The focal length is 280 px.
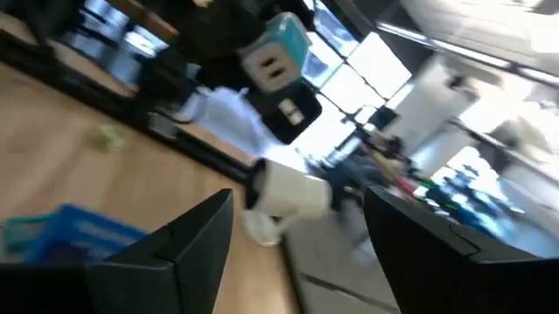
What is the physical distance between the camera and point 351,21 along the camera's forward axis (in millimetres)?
4134

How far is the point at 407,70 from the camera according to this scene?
454.7 cm

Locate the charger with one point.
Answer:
[279, 48]

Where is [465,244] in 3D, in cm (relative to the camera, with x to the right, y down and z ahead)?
(4.3, 2.1, 6.5)

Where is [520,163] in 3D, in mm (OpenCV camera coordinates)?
(3400, 123, 3956)

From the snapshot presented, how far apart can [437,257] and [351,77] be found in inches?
184.61

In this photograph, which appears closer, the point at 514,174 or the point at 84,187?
the point at 84,187

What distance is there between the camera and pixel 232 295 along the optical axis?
16.90 inches

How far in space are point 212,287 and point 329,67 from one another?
4.53m

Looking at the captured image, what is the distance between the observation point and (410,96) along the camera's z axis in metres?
4.62

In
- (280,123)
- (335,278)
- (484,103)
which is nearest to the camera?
(280,123)

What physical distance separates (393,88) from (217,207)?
16.469 ft

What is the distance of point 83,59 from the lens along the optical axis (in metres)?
0.60

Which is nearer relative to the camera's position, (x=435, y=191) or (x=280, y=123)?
(x=280, y=123)

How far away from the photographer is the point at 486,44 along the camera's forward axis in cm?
337.5

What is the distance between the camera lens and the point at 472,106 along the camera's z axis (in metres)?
4.47

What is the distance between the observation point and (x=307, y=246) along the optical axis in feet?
8.04

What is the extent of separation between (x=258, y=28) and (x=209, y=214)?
14.1 centimetres
